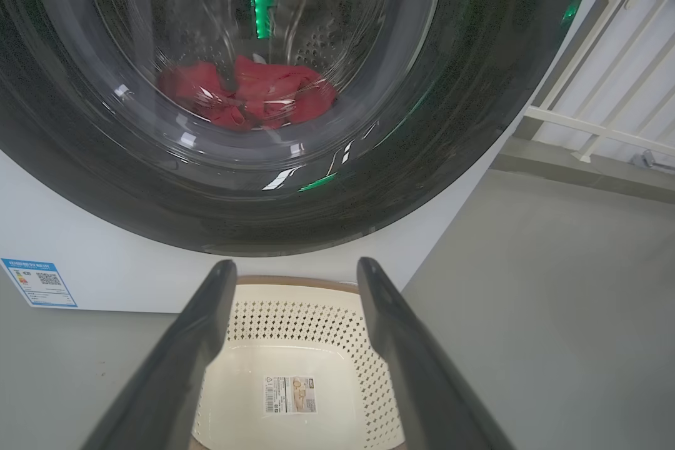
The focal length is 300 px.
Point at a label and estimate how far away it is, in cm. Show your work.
Location: (289, 391)
Edge pixels: (264, 395), (315, 395)
Size in the image = 315 - 264 = 51 px
Physical size ≈ 8.4 cm
Distance = focal length * physical size / size in the image = 300 * 8.4 / 51 = 49.4 cm
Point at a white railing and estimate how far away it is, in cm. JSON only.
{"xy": [605, 110], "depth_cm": 123.4}
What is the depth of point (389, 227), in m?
0.44
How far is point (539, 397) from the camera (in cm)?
59.6
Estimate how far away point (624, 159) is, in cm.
138.1
